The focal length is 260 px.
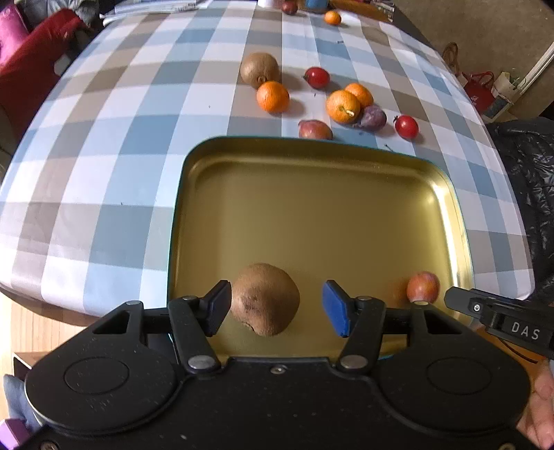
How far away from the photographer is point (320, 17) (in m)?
0.453

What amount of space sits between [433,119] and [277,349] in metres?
0.427

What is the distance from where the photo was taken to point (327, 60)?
37.1 cm

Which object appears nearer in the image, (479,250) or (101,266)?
(101,266)

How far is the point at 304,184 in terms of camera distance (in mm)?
266

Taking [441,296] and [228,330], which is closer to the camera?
[228,330]

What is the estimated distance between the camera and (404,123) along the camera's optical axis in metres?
0.303

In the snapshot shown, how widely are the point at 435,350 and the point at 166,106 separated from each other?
34.9cm

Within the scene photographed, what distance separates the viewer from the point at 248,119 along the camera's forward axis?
0.955 feet

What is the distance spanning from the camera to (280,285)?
184 millimetres

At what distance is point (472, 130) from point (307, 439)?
1.865 ft

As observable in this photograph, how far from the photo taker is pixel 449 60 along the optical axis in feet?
4.566

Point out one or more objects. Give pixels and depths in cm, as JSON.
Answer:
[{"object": "purple plum", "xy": [372, 117], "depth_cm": 29.2}, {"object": "kiwi", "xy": [265, 299], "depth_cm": 17.4}, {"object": "gold tray", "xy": [313, 221], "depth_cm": 25.3}, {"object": "checked tablecloth", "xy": [104, 145], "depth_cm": 25.0}, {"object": "mandarin", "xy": [272, 96], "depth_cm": 27.1}, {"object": "reddish plum", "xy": [315, 129], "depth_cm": 26.2}]

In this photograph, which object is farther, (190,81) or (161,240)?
(190,81)

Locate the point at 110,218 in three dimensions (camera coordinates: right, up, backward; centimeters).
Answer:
(-17.0, 0.8, -22.2)

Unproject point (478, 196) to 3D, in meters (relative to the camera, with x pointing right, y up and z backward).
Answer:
(0.314, 0.045, -0.316)

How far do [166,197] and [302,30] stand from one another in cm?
43.1

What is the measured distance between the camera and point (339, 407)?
4.5 cm
